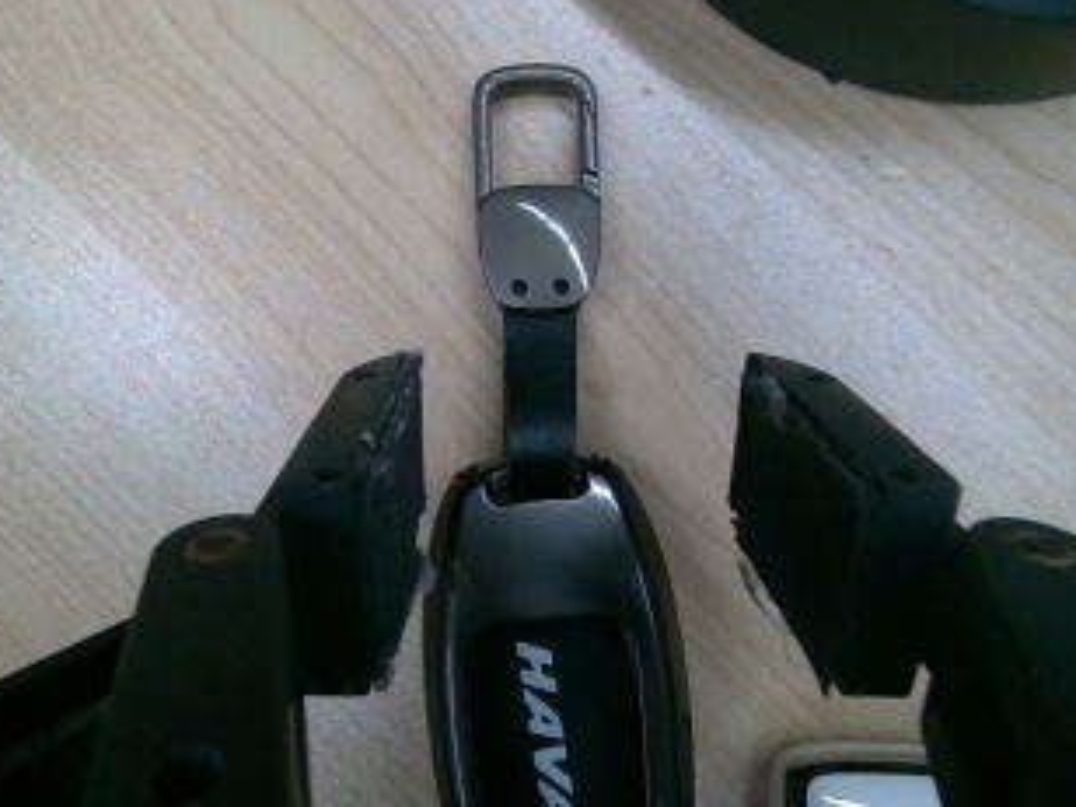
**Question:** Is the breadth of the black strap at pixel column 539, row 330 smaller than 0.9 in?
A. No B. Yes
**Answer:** B. Yes

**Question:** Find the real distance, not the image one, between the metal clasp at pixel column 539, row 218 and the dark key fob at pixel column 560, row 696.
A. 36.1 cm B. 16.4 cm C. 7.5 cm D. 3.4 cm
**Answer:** C. 7.5 cm

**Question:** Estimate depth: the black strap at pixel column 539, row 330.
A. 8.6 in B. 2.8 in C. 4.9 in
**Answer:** C. 4.9 in

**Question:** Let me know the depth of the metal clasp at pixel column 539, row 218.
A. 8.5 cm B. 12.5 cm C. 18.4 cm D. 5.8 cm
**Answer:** B. 12.5 cm

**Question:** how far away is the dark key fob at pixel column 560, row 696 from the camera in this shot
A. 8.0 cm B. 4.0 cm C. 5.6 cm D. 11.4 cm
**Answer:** D. 11.4 cm

